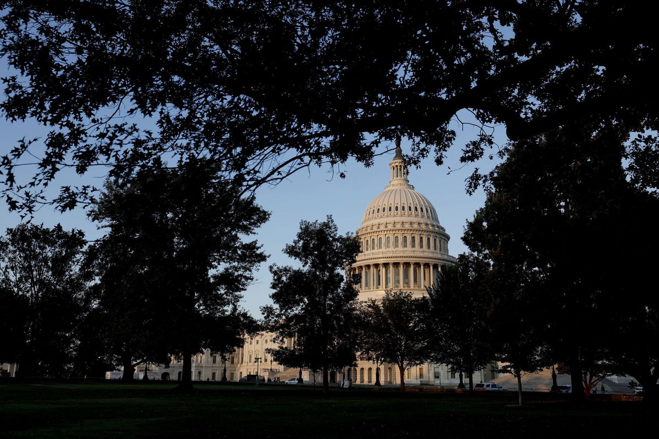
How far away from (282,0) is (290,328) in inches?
1319

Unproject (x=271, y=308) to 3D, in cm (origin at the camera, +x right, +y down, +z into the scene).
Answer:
(-446, 676, 4325)

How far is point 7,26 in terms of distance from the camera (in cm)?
1127

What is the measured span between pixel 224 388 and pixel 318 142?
142 feet

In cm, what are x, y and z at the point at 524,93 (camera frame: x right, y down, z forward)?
(559, -362, 1630)

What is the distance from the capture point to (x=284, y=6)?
13.2 m

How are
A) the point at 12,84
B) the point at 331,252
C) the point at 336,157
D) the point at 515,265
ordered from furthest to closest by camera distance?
the point at 331,252
the point at 515,265
the point at 336,157
the point at 12,84

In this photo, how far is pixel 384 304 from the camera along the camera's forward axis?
2731 inches

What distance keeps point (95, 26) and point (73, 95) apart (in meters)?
1.74

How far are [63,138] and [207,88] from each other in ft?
10.1

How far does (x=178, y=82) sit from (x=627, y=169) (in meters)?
14.8

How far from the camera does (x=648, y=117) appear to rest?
16391 millimetres

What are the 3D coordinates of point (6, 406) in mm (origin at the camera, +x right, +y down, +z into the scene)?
(-12412, 7194, 21828)

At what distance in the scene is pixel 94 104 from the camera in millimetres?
11562

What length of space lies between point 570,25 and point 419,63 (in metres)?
5.98

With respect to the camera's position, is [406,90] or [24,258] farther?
[24,258]

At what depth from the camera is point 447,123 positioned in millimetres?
16453

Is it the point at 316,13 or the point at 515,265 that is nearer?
the point at 316,13

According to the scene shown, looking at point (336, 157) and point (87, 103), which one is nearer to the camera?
point (87, 103)

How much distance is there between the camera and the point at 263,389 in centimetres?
5125

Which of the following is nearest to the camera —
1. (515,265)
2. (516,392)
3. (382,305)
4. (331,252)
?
(515,265)

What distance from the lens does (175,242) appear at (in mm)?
22891

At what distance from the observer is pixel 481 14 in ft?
48.5
